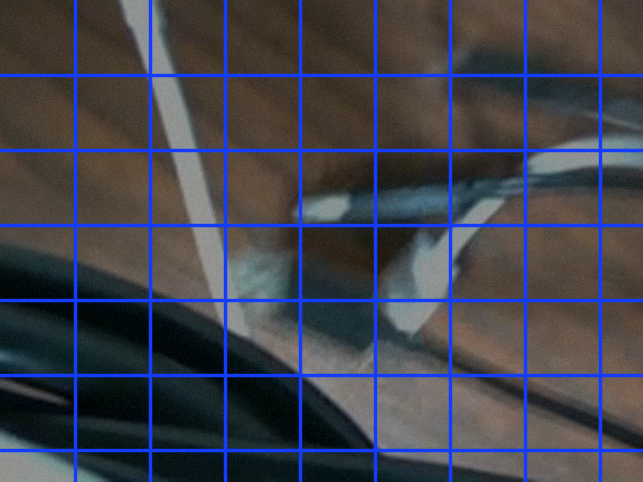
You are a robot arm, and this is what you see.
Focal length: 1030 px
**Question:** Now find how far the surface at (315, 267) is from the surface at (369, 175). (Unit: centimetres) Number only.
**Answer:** 2.5

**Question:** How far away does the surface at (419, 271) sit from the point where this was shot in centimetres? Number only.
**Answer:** 23.4

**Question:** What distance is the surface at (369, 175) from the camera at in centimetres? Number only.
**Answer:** 23.8

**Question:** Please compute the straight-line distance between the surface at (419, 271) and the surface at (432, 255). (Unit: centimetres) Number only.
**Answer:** 0.5

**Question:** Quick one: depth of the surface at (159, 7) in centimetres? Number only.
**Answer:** 25.0

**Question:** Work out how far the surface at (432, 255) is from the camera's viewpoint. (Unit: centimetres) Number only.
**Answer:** 23.4

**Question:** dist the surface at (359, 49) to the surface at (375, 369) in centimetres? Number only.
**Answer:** 7.4

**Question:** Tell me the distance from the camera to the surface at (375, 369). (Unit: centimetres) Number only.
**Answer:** 23.4

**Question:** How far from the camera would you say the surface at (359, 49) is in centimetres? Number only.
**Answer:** 24.0

